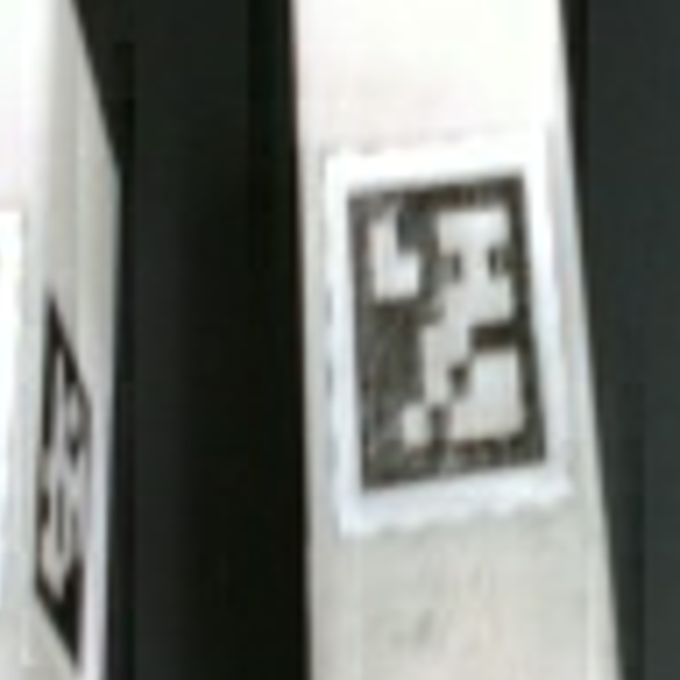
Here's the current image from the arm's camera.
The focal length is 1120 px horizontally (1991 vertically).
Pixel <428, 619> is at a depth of 0.108 m.
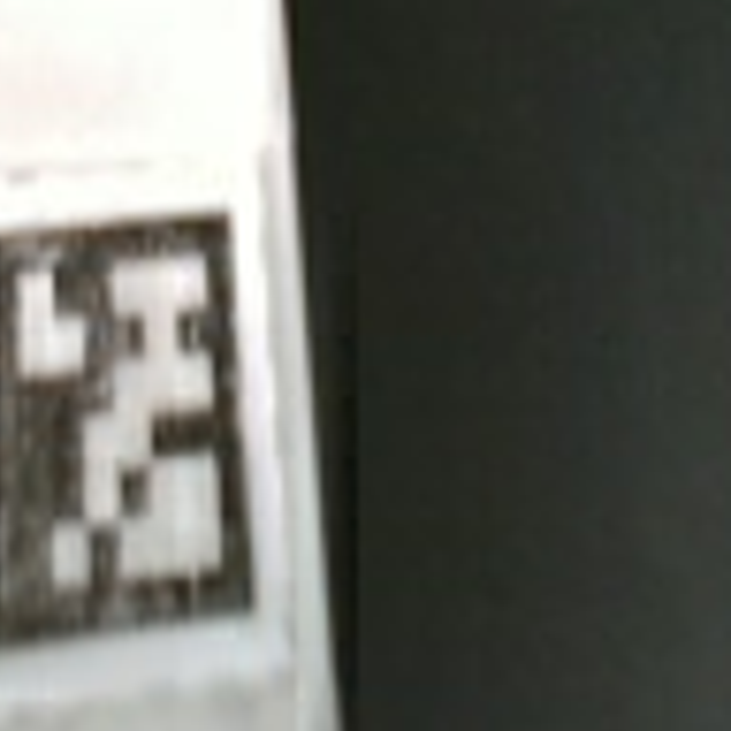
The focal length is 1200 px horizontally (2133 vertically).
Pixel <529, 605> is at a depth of 0.125 m.
